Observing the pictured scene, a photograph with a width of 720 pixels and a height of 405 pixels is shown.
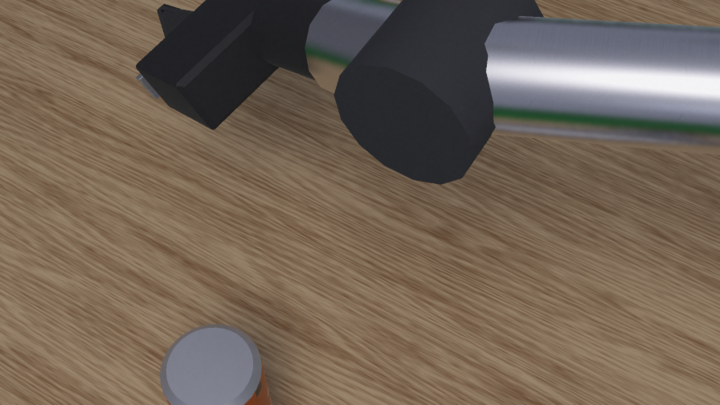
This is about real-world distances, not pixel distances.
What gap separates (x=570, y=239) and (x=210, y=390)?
316 millimetres

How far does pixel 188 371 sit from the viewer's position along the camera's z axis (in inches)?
18.73

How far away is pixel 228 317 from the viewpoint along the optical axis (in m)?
0.64

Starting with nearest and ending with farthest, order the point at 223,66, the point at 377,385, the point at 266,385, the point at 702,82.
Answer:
the point at 702,82 < the point at 223,66 < the point at 266,385 < the point at 377,385

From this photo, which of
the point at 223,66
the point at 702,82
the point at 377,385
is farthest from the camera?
the point at 377,385

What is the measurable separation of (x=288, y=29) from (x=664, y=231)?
37.0 centimetres

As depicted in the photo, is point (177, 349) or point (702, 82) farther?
point (177, 349)

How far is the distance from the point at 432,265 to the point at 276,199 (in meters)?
0.13

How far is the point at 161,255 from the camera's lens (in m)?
0.67

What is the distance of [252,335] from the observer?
24.98 inches

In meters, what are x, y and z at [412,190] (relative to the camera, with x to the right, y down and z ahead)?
(0.040, -0.009, 0.702)

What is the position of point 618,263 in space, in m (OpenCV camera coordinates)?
(0.186, 0.044, 0.664)

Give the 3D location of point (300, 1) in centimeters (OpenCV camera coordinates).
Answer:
(-2.8, -9.5, 43.7)

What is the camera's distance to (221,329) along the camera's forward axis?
1.605ft

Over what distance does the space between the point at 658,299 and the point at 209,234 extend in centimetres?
32.6

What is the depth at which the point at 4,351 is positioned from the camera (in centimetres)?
63.0

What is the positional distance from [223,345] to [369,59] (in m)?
0.20

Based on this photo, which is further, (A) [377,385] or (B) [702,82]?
(A) [377,385]

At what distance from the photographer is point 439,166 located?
362mm

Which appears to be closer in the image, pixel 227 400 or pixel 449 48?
pixel 449 48

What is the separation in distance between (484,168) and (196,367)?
0.32 m

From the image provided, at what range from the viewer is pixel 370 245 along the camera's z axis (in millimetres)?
674

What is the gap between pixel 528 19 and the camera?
0.35m
